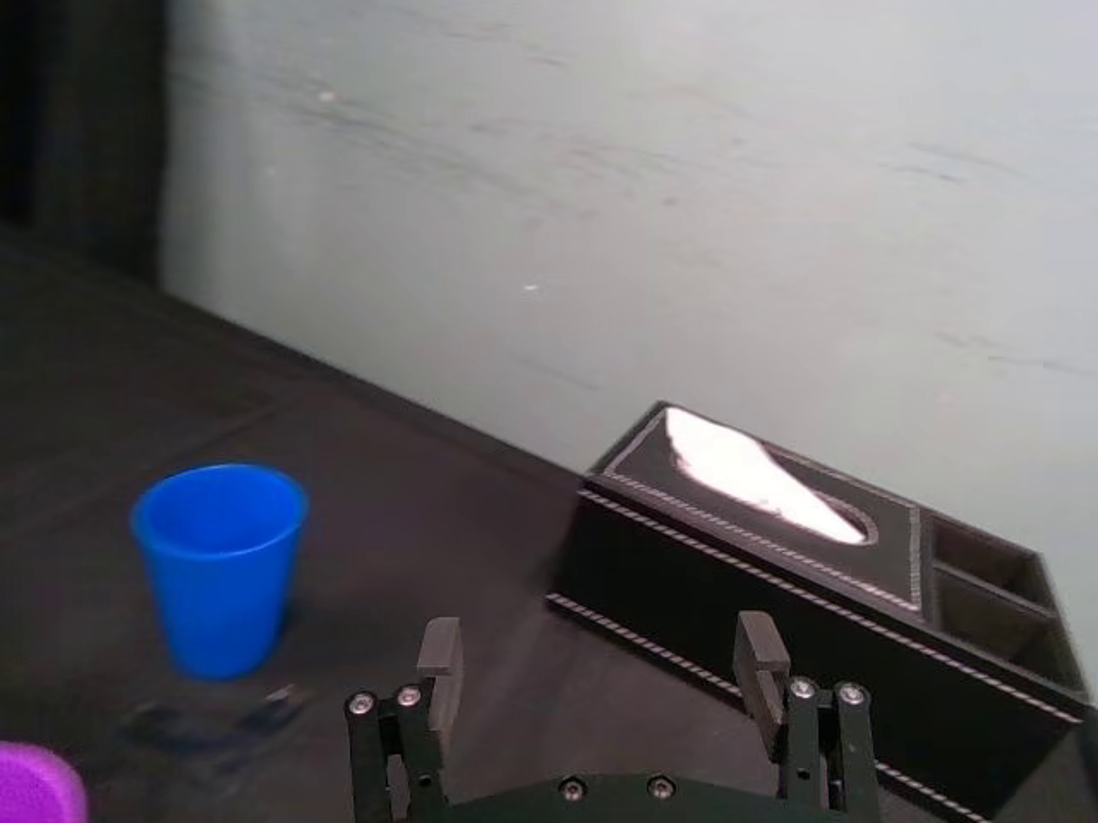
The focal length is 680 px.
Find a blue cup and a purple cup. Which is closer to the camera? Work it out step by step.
Blue cup: at (220, 563), depth ≈ 26.3 cm
Purple cup: at (35, 791), depth ≈ 18.6 cm
Comparison: 18.6 < 26.3
Closer: purple cup
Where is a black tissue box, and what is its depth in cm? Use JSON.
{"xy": [807, 607], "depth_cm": 31.7}
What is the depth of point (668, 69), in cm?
63.7
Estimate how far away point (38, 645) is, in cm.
30.0
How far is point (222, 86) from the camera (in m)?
0.87
